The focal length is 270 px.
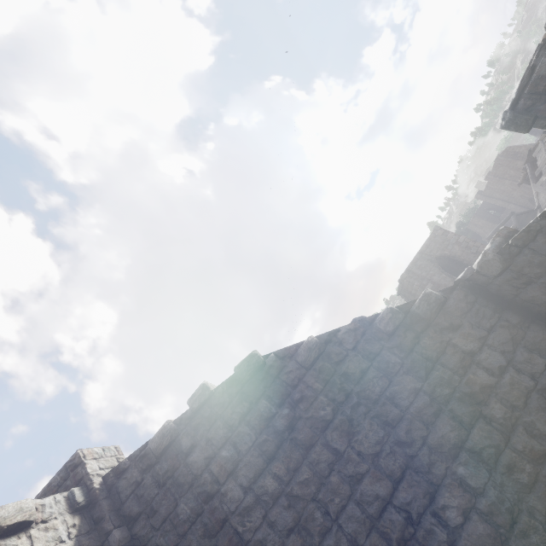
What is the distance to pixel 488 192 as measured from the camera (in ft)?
179

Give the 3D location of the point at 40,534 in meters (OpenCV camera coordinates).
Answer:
(-4.03, 4.53, 4.73)

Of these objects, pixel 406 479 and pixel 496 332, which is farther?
pixel 496 332

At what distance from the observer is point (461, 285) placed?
607 centimetres

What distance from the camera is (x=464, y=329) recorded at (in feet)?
18.4

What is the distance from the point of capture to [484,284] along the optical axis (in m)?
5.74

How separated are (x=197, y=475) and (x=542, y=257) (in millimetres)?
7470

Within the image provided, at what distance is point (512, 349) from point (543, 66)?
4.84 meters

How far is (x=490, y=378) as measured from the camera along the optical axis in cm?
510

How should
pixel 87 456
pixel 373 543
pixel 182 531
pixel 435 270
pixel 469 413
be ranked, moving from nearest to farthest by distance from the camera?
pixel 373 543
pixel 469 413
pixel 182 531
pixel 87 456
pixel 435 270

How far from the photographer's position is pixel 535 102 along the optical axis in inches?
106

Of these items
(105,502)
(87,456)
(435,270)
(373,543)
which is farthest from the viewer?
(435,270)

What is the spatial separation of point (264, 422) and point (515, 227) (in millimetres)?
20995

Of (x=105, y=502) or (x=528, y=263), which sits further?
(x=105, y=502)

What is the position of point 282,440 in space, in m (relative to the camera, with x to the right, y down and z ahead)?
(0.20, 3.38, 5.51)

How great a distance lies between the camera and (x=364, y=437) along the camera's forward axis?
5160 millimetres

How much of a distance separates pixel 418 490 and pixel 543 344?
357cm

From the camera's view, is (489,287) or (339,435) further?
(489,287)

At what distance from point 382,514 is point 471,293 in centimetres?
459

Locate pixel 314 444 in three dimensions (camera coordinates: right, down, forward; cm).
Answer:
(81, 335, 532)

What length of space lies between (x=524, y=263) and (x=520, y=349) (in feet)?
5.77

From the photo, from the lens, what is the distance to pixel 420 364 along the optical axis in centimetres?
552

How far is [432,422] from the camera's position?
5.00m
